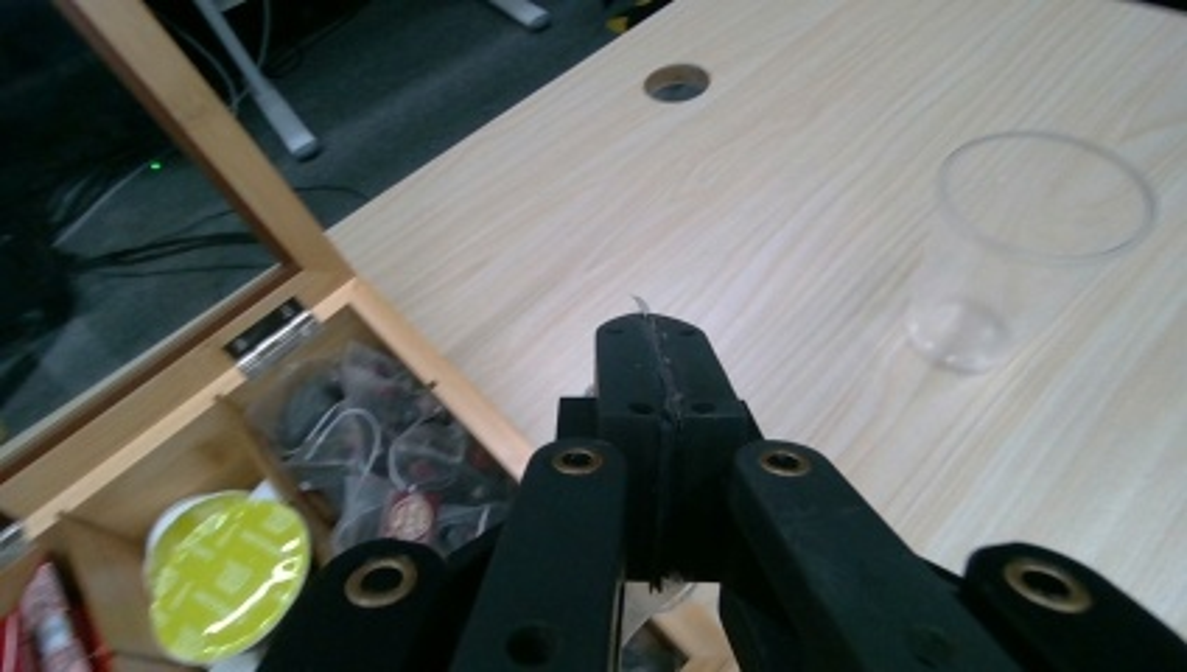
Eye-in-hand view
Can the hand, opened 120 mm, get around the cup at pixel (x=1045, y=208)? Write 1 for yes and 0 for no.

1

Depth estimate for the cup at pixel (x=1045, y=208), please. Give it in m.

0.260 m

